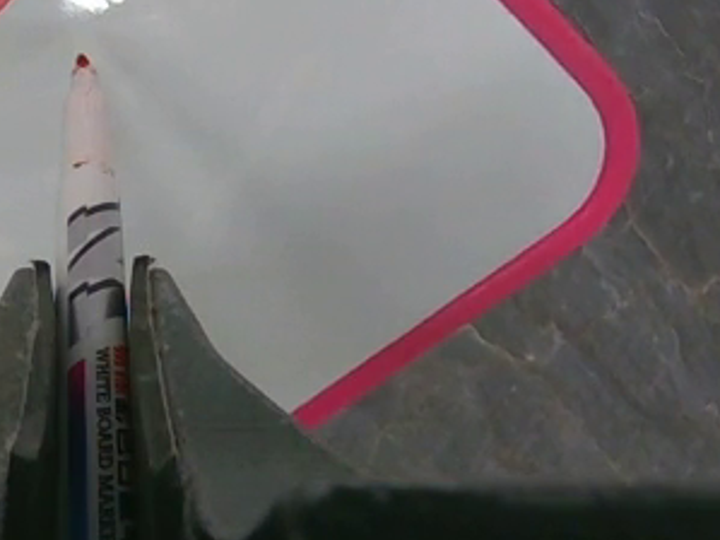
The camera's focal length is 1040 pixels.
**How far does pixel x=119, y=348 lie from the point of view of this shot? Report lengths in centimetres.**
approximately 12.8cm

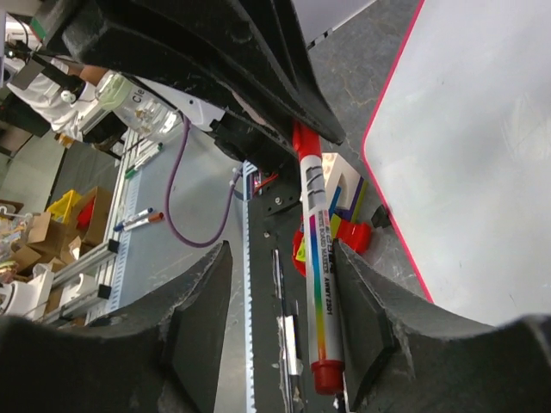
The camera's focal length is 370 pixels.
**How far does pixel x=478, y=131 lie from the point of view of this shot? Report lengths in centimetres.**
approximately 26.9cm

